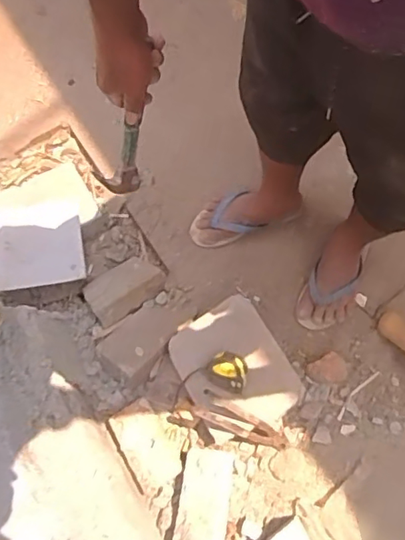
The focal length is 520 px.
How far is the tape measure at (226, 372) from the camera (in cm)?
102.0
